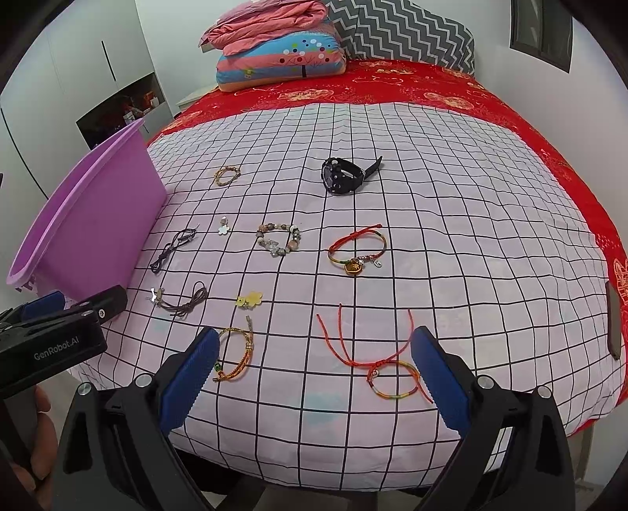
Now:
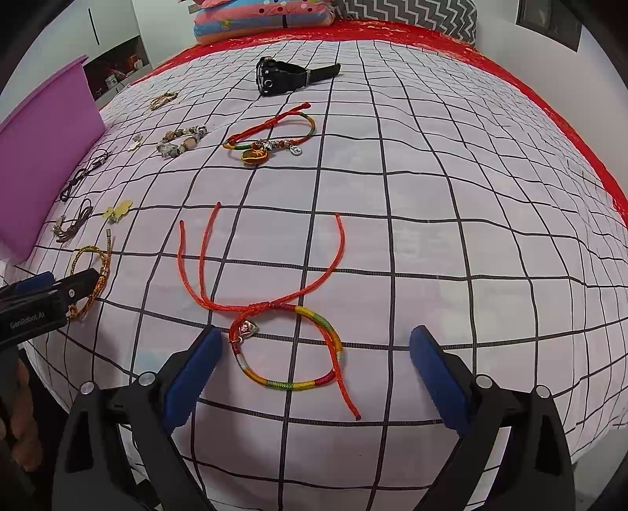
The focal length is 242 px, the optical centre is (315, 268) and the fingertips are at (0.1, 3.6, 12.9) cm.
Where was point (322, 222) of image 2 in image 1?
[401, 314]
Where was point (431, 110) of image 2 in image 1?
[453, 207]
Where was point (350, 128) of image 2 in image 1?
[406, 240]
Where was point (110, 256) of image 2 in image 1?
[252, 335]
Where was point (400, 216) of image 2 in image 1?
[439, 306]
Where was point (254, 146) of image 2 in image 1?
[352, 261]
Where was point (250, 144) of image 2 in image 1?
[348, 257]
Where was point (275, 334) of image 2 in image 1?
[387, 374]
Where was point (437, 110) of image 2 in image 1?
[457, 206]
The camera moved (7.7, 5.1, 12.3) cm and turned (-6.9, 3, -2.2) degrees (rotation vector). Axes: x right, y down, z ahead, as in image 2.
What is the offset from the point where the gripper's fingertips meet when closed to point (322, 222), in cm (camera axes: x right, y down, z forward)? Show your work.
In image 1: (401, 314)
Lens distortion: too large to triangulate
Estimated depth ≈ 13.9 cm
Right of the camera = (x - centre x) × depth / focal length = (322 - 315) × 13.9 / 242 = 0.4 cm
Down from the camera = (y - centre y) × depth / focal length = (222 - 268) × 13.9 / 242 = -2.6 cm
From the fingertips = (right, down, depth) - fingertips = (0.4, -2.6, 13.9) - (0.1, 3.6, 12.9) = (0.3, -6.2, 1.0) cm
If I closed now, would that point be between the fingertips? no
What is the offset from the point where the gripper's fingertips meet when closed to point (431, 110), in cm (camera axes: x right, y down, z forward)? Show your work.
In image 1: (453, 207)
Lens distortion: too large to triangulate
Estimated depth ≈ 20.7 cm
Right of the camera ≈ 13.2 cm
Down from the camera ≈ -17.8 cm
From the fingertips = (right, down, depth) - fingertips = (13.2, -17.8, 20.7) - (0.1, 3.6, 12.9) = (13.1, -21.4, 7.8) cm
If I closed now, would that point be between the fingertips? no
